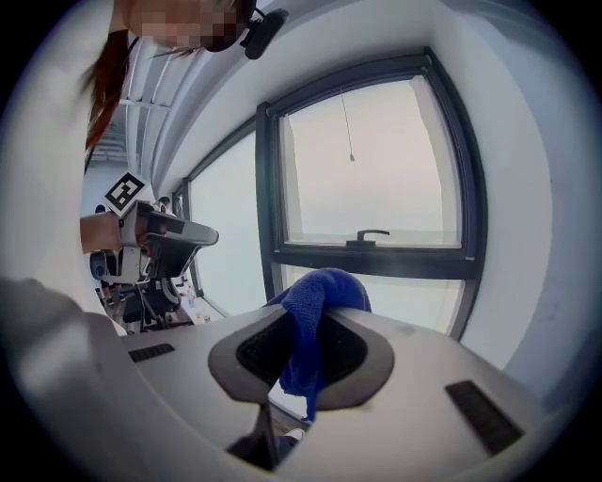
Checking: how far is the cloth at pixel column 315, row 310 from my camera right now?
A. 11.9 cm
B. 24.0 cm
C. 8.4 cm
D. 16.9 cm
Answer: C
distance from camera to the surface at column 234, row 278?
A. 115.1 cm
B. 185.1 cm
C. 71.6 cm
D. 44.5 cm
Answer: A
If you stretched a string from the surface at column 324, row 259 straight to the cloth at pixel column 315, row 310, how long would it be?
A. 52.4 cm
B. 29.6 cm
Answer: A
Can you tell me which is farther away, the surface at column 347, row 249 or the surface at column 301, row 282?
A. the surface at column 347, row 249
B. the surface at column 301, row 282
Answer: A
